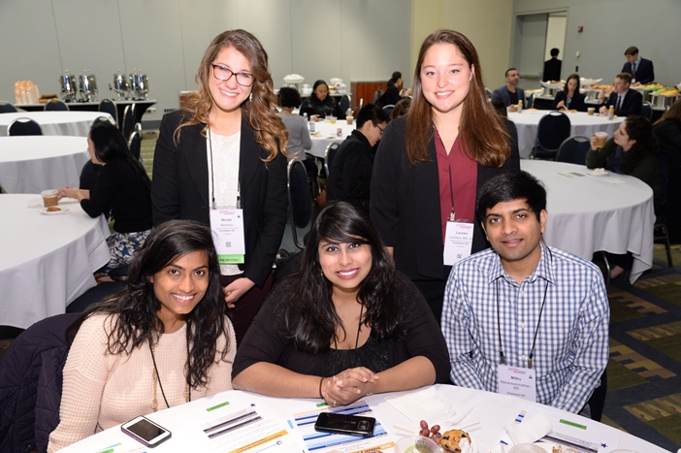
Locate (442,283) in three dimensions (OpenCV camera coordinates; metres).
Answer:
(0.40, 0.23, 2.17)

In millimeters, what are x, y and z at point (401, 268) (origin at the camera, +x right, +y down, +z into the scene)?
(242, 166, 2189)

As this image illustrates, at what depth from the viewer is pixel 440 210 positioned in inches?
81.9

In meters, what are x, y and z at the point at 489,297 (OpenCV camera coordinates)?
(0.50, 0.24, 1.85)

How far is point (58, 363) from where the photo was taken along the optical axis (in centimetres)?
152

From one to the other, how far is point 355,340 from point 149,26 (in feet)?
39.8

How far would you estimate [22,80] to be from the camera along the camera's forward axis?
10945 mm

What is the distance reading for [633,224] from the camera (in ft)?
11.6

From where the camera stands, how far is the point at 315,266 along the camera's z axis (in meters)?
1.75

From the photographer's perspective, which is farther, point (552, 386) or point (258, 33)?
point (258, 33)

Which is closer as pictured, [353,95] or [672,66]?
[672,66]

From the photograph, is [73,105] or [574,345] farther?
[73,105]

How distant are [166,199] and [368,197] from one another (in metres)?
2.22

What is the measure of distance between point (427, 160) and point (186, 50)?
11.8 metres

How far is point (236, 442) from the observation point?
1.31 metres

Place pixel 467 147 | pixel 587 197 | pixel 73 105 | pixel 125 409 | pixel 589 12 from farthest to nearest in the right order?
pixel 589 12, pixel 73 105, pixel 587 197, pixel 467 147, pixel 125 409

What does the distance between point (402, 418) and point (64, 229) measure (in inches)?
90.6

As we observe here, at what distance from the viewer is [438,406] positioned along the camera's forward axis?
1467 millimetres

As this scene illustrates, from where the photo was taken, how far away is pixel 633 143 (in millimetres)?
4281

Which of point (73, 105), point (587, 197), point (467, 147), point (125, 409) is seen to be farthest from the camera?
point (73, 105)

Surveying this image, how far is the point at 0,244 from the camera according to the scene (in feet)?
8.89

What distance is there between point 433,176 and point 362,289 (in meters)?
0.57

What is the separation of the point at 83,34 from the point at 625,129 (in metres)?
11.0
